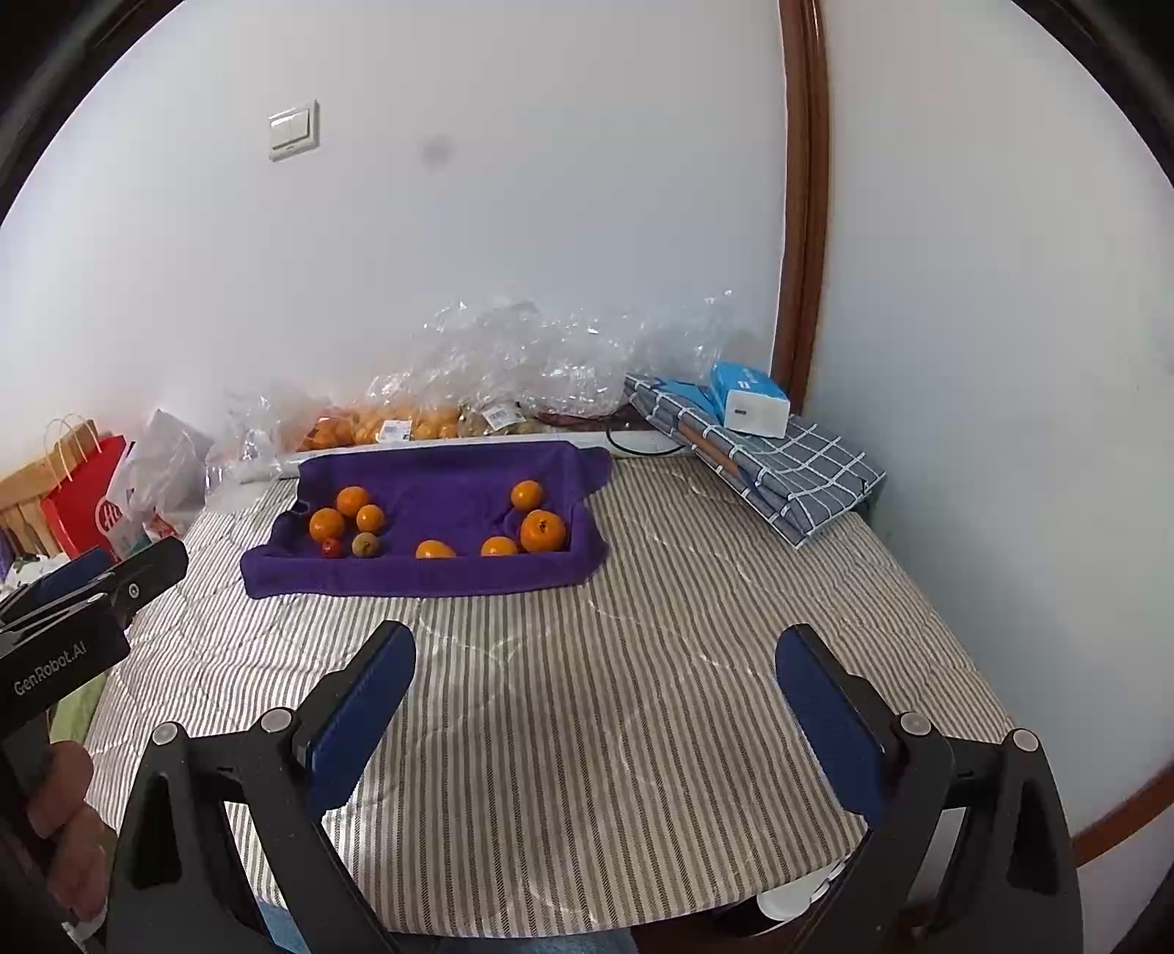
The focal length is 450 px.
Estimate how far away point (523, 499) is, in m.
0.472
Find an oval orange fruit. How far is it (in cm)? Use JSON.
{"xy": [544, 531], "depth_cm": 40.4}
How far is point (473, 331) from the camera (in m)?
0.629
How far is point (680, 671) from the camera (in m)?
0.329
